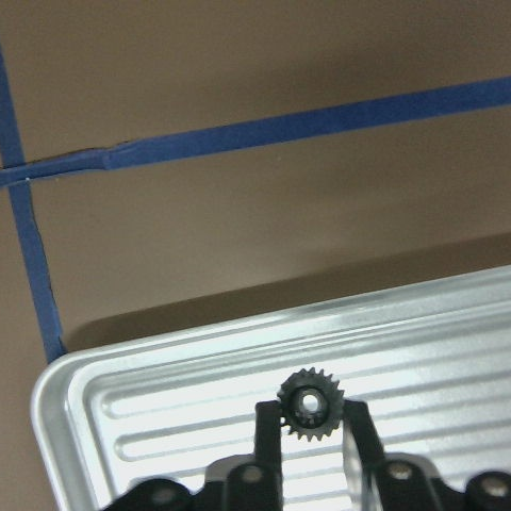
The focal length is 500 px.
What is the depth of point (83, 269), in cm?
20.9
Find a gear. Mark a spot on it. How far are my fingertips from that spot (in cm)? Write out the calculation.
Where the fingertips would meet: at (311, 433), depth: about 16.0 cm
Gear: at (311, 399), depth: about 15.8 cm
Ahead = object depth - fingertip depth = 15.8 - 16.0 = -0.2 cm
Right of the fingertips: about 0.0 cm
Down from the fingertips: about -1.2 cm
Total distance = sqrt(ahead^2 + right^2 + down^2) = sqrt((-0.2)^2 + 0.0^2 + (-1.2)^2) = 1.2 cm
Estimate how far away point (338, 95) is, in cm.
18.7
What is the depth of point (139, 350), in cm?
20.3
